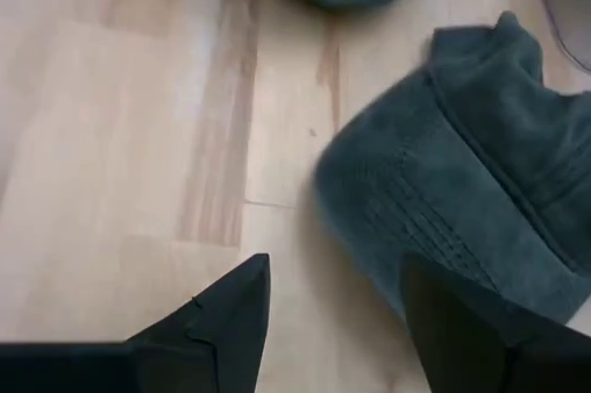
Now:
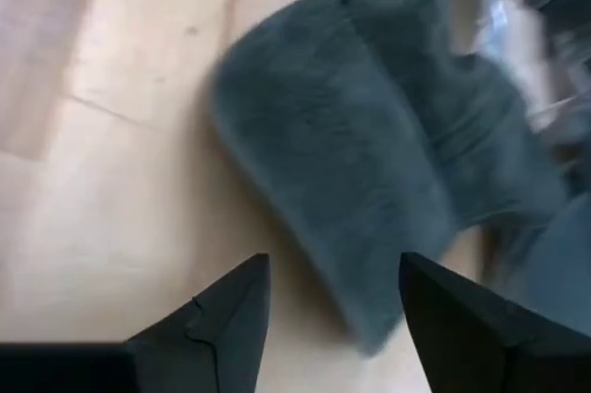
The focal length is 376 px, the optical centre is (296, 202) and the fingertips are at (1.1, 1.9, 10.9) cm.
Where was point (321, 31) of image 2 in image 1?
[404, 114]
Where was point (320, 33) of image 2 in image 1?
[403, 115]
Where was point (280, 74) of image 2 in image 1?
[366, 156]
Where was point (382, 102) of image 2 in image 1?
[456, 165]
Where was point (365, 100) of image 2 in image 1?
[441, 165]
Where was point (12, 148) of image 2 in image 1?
[226, 242]
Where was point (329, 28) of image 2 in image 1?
[412, 109]
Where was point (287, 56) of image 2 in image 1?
[373, 139]
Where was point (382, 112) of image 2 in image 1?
[458, 173]
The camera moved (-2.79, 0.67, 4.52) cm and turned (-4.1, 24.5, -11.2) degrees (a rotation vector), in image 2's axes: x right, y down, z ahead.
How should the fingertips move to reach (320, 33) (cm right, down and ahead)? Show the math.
Match in image 1: (403, 115)
Lens distortion: small
With the camera's turn undone = (403, 115) rotated by (4.1, -24.5, 11.2) degrees = (258, 96)
Disparity in y = 96 - 33 = 63 px
Pixels from centre = 96 - 202 = -106 px
Depth = (focal length * move down - pixels from centre * move ahead) / disparity = (376 * 0.67 - (-106) * 4.52) / 63 = (251.92 - (-479.12)) / 63 = 731.04 / 63 = 11.6 cm
Right of the camera = (x - centre x) * depth / focal length = (320 - 296) * 11.6 / 376 = 0.7 cm
Down from the camera = (y - centre y) * depth / focal length = (33 - 202) * 11.6 / 376 = -5.2 cm
From the fingertips = (right, down, depth) - fingertips = (0.7, -5.2, 11.6) - (1.1, 1.9, 10.9) = (-0.4, -7.1, 0.7) cm
Would the fingertips close on that exact spot? no
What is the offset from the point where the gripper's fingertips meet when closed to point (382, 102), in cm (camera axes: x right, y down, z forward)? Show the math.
Match in image 1: (456, 165)
Lens distortion: small
With the camera's turn undone = (456, 165) rotated by (4.1, -24.5, 11.2) degrees = (294, 156)
Disparity in x = 294 - 382 = -88 px
Pixels from centre = 294 - 296 = -2 px
Depth = (focal length * move right - pixels from centre * move ahead) / disparity = (376 * (-2.79) - (-2) * 4.52) / (-88) = (-1049.04 - (-9.04)) / (-88) = -1040 / (-88) = 11.8 cm
Right of the camera = (x - centre x) * depth / focal length = (382 - 296) * 11.8 / 376 = 2.7 cm
Down from the camera = (y - centre y) * depth / focal length = (102 - 202) * 11.8 / 376 = -3.1 cm
From the fingertips = (right, down, depth) - fingertips = (2.7, -3.1, 11.8) - (1.1, 1.9, 10.9) = (1.6, -5.0, 0.9) cm
Would the fingertips close on that exact spot? no
